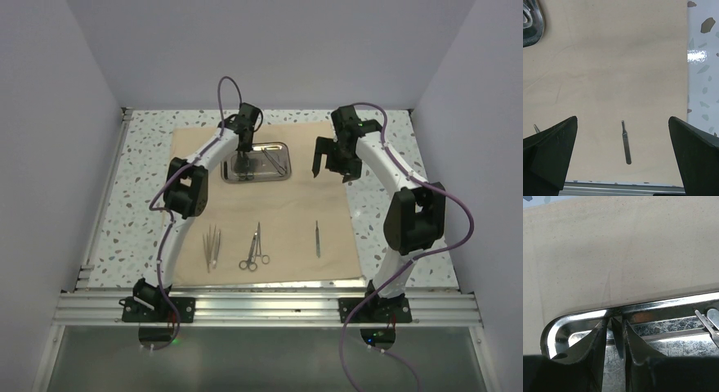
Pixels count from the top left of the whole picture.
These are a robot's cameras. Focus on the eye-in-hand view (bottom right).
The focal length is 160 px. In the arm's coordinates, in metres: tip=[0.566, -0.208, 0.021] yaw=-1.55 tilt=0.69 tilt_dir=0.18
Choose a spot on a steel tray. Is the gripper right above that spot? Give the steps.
Steel tray: pixel (674, 305)
Going straight down, the gripper lands at: (614, 321)
Gap right in the image ≈ 0.051 m
Gap up in the image ≈ 0.019 m
Image right, in the arm's axes = (cos(yaw), sin(yaw)) = (cos(-1.55), sin(-1.55)) = (0.021, -1.000)
Image up, in the arm's axes = (-sin(yaw), cos(yaw)) = (1.000, 0.021)
Move = gap right × image right + gap up × image up = 0.051 × (0.021, -1.000) + 0.019 × (1.000, 0.021) = (0.020, -0.051) m
Goal = tip + move = (0.566, -0.208) + (0.020, -0.051) = (0.586, -0.259) m
Distance to move = √(0.020² + (-0.051)²) = 0.055 m
Lined up (within 0.02 m)? 0.055 ≥ 0.02, so no
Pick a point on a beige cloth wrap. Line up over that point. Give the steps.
Beige cloth wrap: pixel (633, 249)
Going straight down, the gripper lands at: (614, 321)
Gap right in the image ≈ 0.015 m
Gap up in the image ≈ 0.066 m
Image right, in the arm's axes = (cos(yaw), sin(yaw)) = (cos(-1.55), sin(-1.55)) = (0.021, -1.000)
Image up, in the arm's axes = (-sin(yaw), cos(yaw)) = (1.000, 0.021)
Move = gap right × image right + gap up × image up = 0.015 × (0.021, -1.000) + 0.066 × (1.000, 0.021) = (0.066, -0.014) m
Goal = tip + move = (0.566, -0.208) + (0.066, -0.014) = (0.632, -0.222) m
Distance to move = √(0.066² + (-0.014)²) = 0.067 m
Lined up before the move (within 0.02 m)? 0.067 ≥ 0.02, so no
